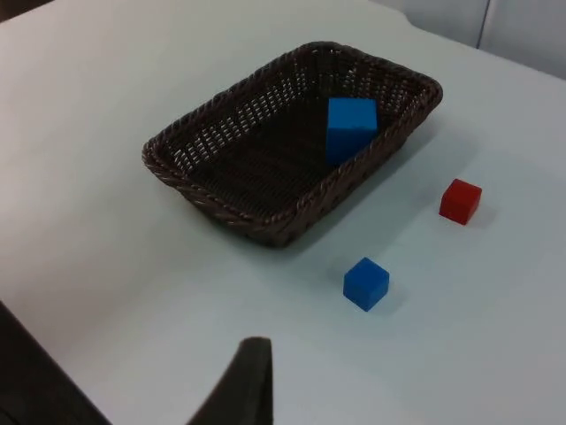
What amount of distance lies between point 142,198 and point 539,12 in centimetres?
56.1

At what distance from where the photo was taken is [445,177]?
0.589 m

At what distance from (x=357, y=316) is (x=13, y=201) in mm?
389

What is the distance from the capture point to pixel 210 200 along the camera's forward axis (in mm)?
487

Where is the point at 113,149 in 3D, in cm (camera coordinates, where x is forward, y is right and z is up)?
(64.2, -19.9, 9.3)

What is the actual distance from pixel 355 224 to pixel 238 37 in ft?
1.350

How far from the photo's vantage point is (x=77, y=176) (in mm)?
610

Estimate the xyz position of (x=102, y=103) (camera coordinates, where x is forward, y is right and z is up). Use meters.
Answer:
(0.707, -0.234, 0.162)

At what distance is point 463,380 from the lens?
0.428 m

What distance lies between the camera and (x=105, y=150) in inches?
25.26

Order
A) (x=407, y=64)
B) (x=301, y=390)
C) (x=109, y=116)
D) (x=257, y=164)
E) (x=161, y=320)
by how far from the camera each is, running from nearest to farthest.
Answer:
1. (x=301, y=390)
2. (x=161, y=320)
3. (x=257, y=164)
4. (x=109, y=116)
5. (x=407, y=64)

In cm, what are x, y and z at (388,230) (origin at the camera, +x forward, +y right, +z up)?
(54.0, 10.7, -0.3)

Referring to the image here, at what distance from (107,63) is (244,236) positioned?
0.398 meters

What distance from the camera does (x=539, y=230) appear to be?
0.533 m

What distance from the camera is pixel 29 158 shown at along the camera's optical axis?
0.635 metres

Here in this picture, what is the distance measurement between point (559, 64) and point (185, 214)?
54.7 centimetres

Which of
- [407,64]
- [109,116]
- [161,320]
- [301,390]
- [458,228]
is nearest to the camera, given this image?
[301,390]

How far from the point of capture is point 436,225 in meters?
0.542

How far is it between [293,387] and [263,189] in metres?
0.221

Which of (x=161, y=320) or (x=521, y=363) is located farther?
(x=161, y=320)

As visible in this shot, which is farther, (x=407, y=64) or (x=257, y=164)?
(x=407, y=64)

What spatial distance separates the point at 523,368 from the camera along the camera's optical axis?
43.3 centimetres

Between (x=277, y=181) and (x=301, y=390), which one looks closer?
(x=301, y=390)
